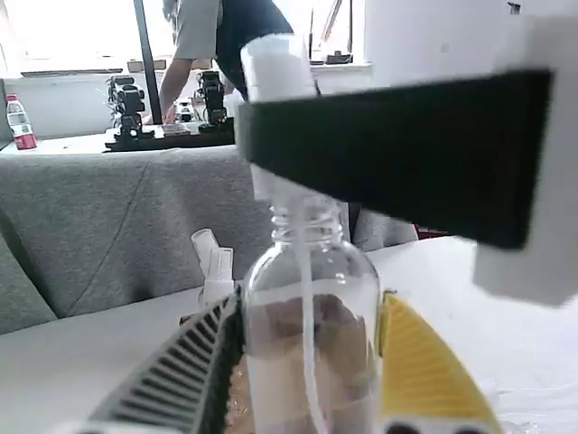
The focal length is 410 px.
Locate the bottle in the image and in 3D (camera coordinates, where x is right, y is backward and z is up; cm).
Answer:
(307, 344), at (0.5, -11.1, -3.4)

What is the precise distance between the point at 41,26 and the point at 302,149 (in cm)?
226.0

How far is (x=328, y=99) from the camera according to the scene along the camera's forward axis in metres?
0.072

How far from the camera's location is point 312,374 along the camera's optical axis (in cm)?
11.3

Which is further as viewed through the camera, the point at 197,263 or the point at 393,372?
the point at 197,263

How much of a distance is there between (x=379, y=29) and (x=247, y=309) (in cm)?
260.1

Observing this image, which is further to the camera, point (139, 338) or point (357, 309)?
point (139, 338)

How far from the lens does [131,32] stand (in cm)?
202.6

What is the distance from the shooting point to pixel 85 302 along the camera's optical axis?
0.503 metres

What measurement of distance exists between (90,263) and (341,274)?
1.521 feet

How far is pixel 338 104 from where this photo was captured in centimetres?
7.1

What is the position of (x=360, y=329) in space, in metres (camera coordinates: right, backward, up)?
(0.019, -0.113, -0.031)

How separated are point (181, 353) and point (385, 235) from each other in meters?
0.539

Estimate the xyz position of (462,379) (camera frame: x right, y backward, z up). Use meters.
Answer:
(0.039, -0.092, -0.036)

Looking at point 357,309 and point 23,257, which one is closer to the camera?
point 357,309

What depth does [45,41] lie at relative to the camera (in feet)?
6.124

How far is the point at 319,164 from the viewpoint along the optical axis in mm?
76

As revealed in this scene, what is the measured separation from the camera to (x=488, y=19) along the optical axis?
251.4 cm
